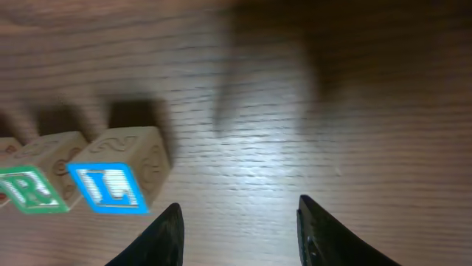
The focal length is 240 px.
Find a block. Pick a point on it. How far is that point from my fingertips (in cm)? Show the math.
Where the fingertips would meet: pixel (233, 220), depth ≈ 9.5 cm
Block: pixel (120, 168), depth ≈ 9.8 cm
Forward = object depth − fingertip depth = 9.8 − 9.5 = 0.3 cm
Right of the fingertips ≈ -4.6 cm
Down from the fingertips ≈ -2.0 cm
Distance = √(forward² + right² + down²) = √(0.3² + (-4.6)² + (-2.0)²) = 5.0 cm
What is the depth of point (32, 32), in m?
0.105
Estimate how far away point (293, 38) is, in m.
0.091
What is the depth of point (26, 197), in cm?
11.7
